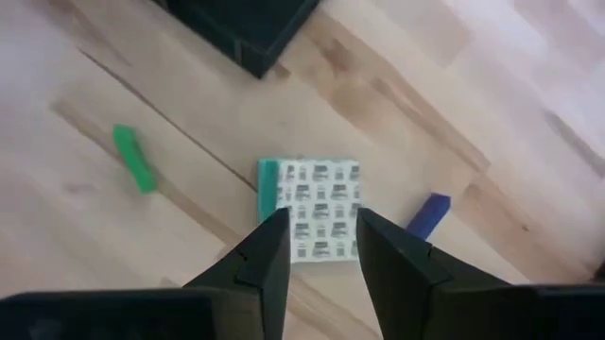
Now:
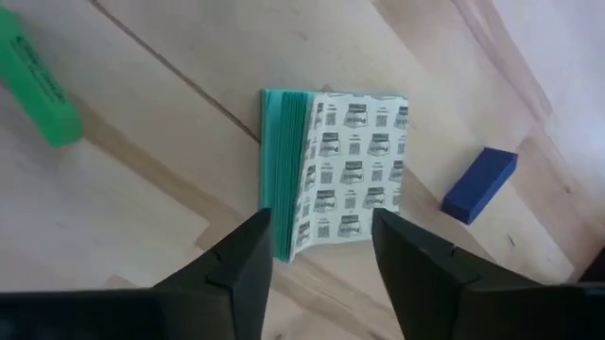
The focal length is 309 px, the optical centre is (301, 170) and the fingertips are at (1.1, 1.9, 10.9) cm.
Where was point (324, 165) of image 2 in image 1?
[299, 206]
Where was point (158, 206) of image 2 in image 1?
[194, 232]
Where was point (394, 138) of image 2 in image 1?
[350, 187]
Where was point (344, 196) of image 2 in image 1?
[316, 228]
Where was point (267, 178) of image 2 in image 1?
[260, 214]
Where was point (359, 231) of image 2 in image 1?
[329, 254]
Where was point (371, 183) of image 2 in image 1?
[336, 219]
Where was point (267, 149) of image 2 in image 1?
[260, 196]
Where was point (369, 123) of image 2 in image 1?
[330, 177]
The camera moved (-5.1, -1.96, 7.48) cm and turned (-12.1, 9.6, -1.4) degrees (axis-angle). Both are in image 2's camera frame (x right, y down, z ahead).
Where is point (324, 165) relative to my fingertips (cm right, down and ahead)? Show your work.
Same point in image 1: (299, 206)
Lens distortion: small
With the camera's turn undone = (299, 206) rotated by (12.1, -9.6, 1.4) degrees = (246, 140)
Shift in x = 246 − 324 = -78 px
Pixels from centre = 246 − 301 = -55 px
Depth = (focal length × move right − pixels from centre × move ahead) ÷ shift = (309 × (-5.1) − (-55) × 7.48) ÷ (-78) = (-1575.9 − (-411.4)) ÷ (-78) = -1164.5 ÷ (-78) = 14.9 cm
Right of the camera = (x − centre x) × depth ÷ focal length = (324 − 301) × 14.9 ÷ 309 = 1.1 cm
Down from the camera = (y − centre y) × depth ÷ focal length = (165 − 170) × 14.9 ÷ 309 = -0.2 cm
From the fingertips = (right, down, depth) − fingertips = (1.1, -0.2, 14.9) − (1.1, 1.9, 10.9) = (0.0, -2.1, 4.0) cm
Is that point where the fingertips would close? no
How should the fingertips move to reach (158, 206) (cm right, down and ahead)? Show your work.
Same point in image 1: (194, 232)
Lens distortion: small
With the camera's turn undone = (194, 232) rotated by (12.1, -9.6, 1.4) degrees = (134, 165)
Shift in y = 165 − 206 = -41 px
Pixels from centre = 165 − 170 = -5 px
Depth = (focal length × move down − pixels from centre × move ahead) ÷ shift = (309 × (-1.96) − (-5) × 7.48) ÷ (-41) = (-605.64 − (-37.4)) ÷ (-41) = -568.24 ÷ (-41) = 13.9 cm
Right of the camera = (x − centre x) × depth ÷ focal length = (158 − 301) × 13.9 ÷ 309 = -6.4 cm
Down from the camera = (y − centre y) × depth ÷ focal length = (206 − 170) × 13.9 ÷ 309 = 1.6 cm
From the fingertips = (right, down, depth) − fingertips = (-6.4, 1.6, 13.9) − (1.1, 1.9, 10.9) = (-7.5, -0.3, 3.0) cm
Is that point where the fingertips would close? no
